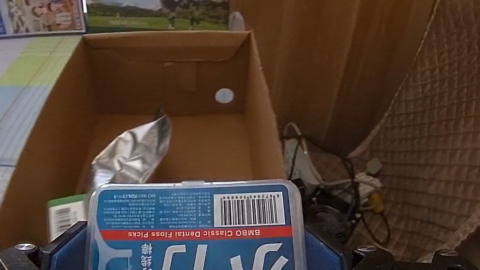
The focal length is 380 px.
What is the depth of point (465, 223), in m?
0.49
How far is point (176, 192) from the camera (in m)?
0.13
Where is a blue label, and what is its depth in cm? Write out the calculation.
Position in the image: (169, 250)
Edge pixels: (90, 250), (294, 248)
Apparent span = sqrt((294 - 90)^2 + (250 - 248)^2) = 204 px
True span: about 6.6 cm
Depth = focal length * true span / apparent span = 380 * 6.6 / 204 = 12.3 cm
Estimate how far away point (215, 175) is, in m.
0.44
